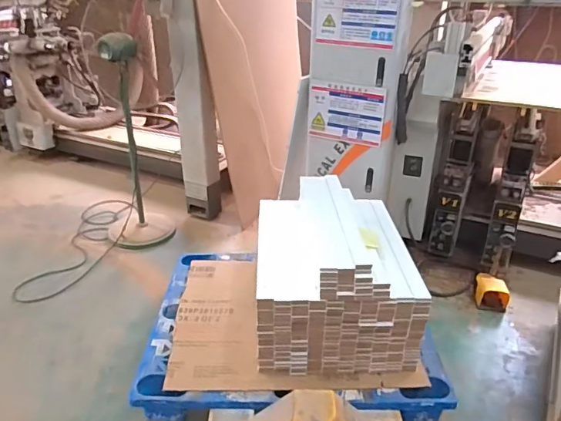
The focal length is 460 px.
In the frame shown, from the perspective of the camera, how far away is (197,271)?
220.8 centimetres

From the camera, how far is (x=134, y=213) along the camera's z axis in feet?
9.217

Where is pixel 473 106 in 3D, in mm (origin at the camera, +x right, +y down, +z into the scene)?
(871, -468, 2080)

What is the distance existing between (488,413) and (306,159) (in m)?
1.392

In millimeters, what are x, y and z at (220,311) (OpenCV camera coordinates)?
(-256, 434, 1974)

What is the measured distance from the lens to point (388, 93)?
6.967 feet

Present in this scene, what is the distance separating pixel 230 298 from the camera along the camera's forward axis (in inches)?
82.12

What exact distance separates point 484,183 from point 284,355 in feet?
4.350

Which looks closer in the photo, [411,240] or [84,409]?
[84,409]

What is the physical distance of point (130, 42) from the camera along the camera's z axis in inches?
91.43

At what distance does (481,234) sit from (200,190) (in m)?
1.634

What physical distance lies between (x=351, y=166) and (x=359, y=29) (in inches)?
25.31

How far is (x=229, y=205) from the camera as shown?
115.42 inches

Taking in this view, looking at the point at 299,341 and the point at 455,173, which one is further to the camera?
the point at 455,173

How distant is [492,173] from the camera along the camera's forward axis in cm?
252.8

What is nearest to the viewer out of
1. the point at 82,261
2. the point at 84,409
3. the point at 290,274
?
the point at 290,274

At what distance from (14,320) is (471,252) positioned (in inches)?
89.30

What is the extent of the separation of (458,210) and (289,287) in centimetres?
120.2

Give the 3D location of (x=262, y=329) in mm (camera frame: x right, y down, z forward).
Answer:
(-62, 406, 1572)

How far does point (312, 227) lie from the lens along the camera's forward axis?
1.781m

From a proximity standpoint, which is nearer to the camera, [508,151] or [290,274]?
[290,274]

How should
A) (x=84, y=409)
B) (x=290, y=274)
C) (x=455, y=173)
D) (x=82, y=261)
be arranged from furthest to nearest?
1. (x=82, y=261)
2. (x=455, y=173)
3. (x=84, y=409)
4. (x=290, y=274)

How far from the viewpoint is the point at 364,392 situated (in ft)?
5.303
